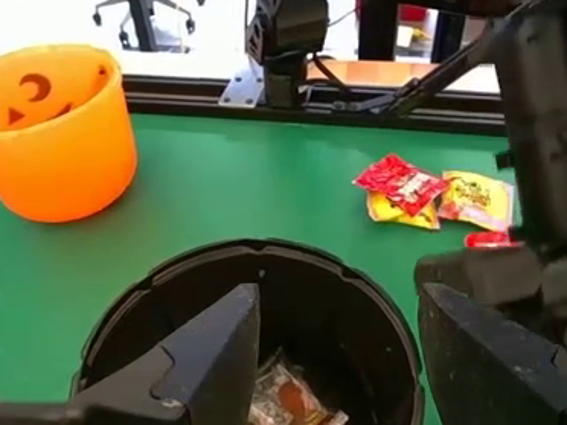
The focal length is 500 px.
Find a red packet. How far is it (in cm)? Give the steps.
Location: (397, 178)
Edges: (371, 165), (432, 200)
Span in the image = √((432 - 371)² + (200 - 165)²) = 70 px
Real span ≈ 7.5 cm
Distance from the camera = focal length · real span / span in the image = 500 · 7.5 / 70 = 53.6 cm
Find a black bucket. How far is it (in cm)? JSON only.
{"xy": [331, 320], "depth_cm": 31.8}
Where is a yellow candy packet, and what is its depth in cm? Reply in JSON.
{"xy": [477, 198], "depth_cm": 50.4}
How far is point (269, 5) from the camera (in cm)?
53.4
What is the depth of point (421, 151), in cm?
57.7
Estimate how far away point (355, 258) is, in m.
0.469
